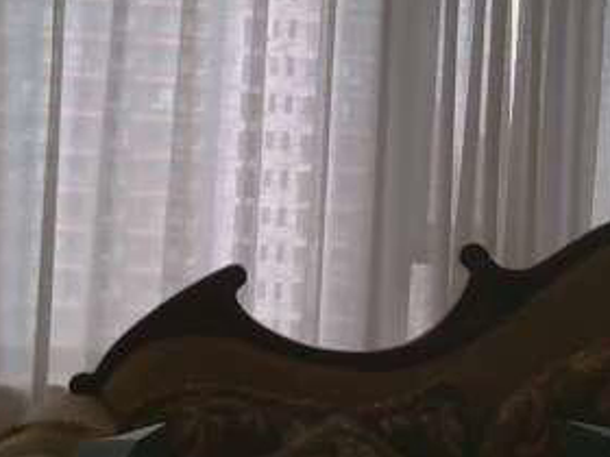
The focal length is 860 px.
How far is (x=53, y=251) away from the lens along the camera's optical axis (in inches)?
95.46

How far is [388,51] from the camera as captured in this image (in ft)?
8.252

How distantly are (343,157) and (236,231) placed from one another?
37.7 cm

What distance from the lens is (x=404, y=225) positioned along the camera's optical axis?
2527 millimetres

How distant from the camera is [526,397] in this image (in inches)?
68.09

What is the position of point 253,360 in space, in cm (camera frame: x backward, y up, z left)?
(-186.2, -28.6, 11.1)

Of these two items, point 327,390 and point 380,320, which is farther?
point 380,320

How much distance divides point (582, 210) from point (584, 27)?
0.556 meters

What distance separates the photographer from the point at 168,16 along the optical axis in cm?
245.3

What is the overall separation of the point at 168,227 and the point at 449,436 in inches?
42.97

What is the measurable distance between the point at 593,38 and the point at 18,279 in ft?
6.033

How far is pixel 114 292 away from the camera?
244.8 centimetres

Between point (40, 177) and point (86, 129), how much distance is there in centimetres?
18.5

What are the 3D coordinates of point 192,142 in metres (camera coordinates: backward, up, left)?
(-2.465, 0.244, 0.320)

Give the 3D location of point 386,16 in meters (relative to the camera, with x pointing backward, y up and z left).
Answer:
(-2.514, 0.619, -0.238)

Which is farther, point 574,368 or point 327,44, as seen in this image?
point 327,44

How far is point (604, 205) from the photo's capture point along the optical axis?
258.7cm

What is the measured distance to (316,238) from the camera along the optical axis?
250.4 centimetres

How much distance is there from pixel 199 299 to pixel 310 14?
1.003 m

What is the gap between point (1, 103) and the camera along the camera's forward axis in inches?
95.09
